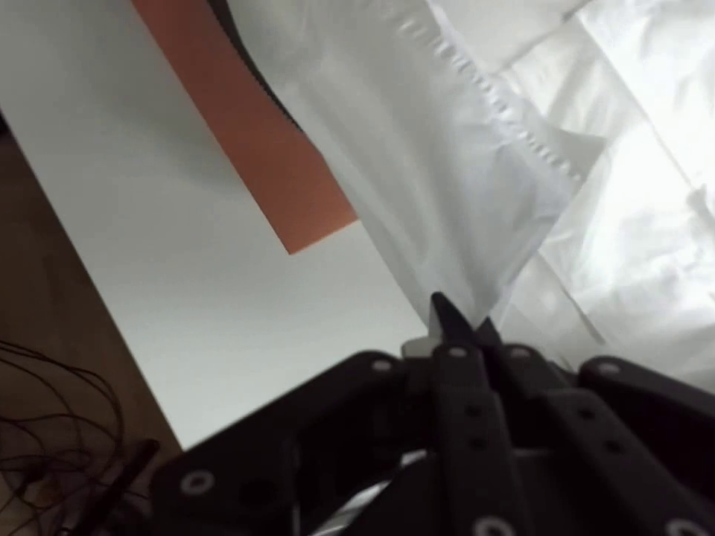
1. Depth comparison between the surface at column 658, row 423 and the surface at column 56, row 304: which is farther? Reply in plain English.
The surface at column 56, row 304 is the farther one.
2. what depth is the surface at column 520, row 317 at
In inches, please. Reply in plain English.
Estimated at 16.8 inches.
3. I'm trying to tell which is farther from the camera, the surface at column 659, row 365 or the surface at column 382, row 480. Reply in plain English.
Looks like the surface at column 659, row 365.
